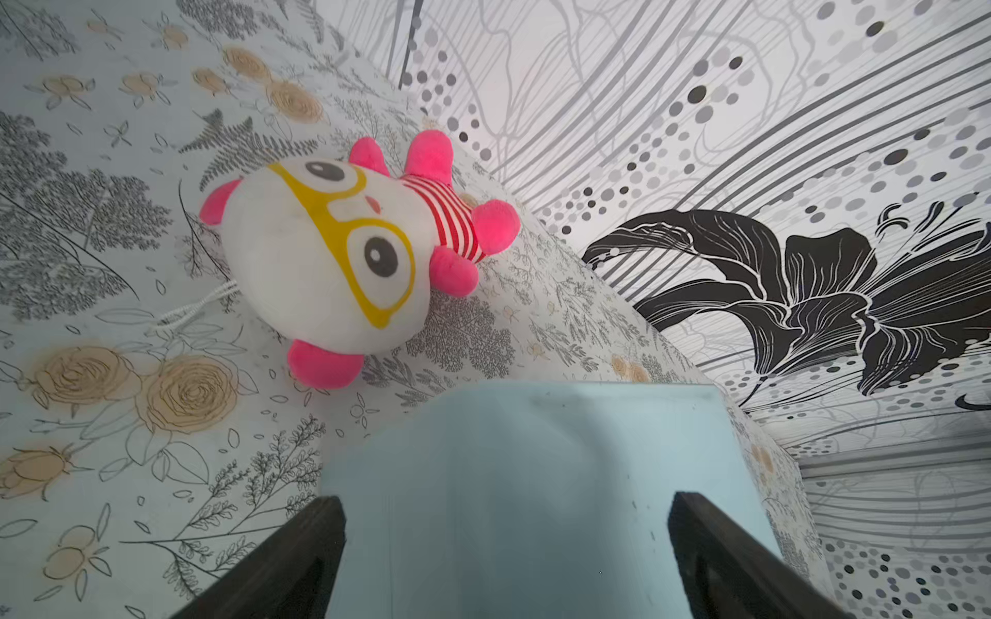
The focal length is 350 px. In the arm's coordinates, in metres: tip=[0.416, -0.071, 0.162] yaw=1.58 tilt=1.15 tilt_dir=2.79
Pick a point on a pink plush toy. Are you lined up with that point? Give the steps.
Pink plush toy: pixel (344, 251)
Going straight down, the gripper lands at: (332, 526)
Gap right in the image ≈ -0.044 m, after correcting for the viewing angle (in raw pixels, the point is right of the landing spot)
Gap up in the image ≈ 0.116 m
Image right, in the arm's axes = (cos(yaw), sin(yaw)) = (cos(1.58), sin(1.58)) = (-0.009, 1.000)
Image up, in the arm's axes = (-sin(yaw), cos(yaw)) = (-1.000, -0.009)
Move = gap right × image right + gap up × image up = -0.044 × (-0.009, 1.000) + 0.116 × (-1.000, -0.009) = (-0.116, -0.045) m
Target = tip + move = (0.416, -0.071) + (-0.116, -0.045) = (0.300, -0.116) m
Distance to move = √((-0.116)² + (-0.045)²) = 0.124 m
Lined up (within 0.02 m)? 0.124 ≥ 0.02, so no
